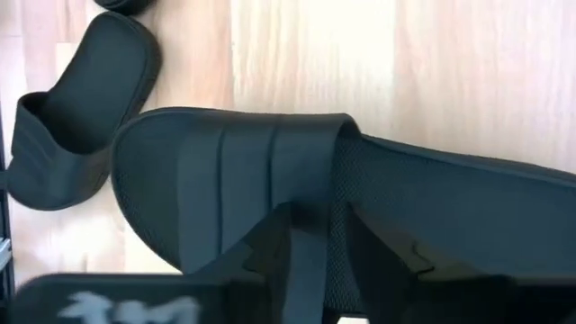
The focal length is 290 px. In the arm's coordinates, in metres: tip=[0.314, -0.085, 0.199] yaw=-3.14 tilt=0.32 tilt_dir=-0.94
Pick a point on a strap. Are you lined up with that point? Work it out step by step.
Strap: pixel (57, 170)
Where the gripper would land: (321, 201)
Offset right in the image ≈ -0.297 m
Offset up in the image ≈ -0.012 m (as if seen from straight overhead; perspective puts the point's pixel above the landing spot)
Image right, in the arm's axes = (cos(yaw), sin(yaw)) = (cos(-3.14), sin(-3.14)) = (-1.000, -0.002)
Image up, in the arm's axes = (-sin(yaw), cos(yaw)) = (0.002, -1.000)
Move = offset right × image right + offset up × image up = -0.297 × (-1.000, -0.002) + (-0.012) × (0.002, -1.000) = (0.297, 0.013) m
Target = tip + move = (0.314, -0.085) + (0.297, 0.013) = (0.611, -0.072) m
Distance to move = √(0.297² + 0.013²) = 0.297 m
Lined up (within 0.02 m)? 0.297 ≥ 0.02, so no
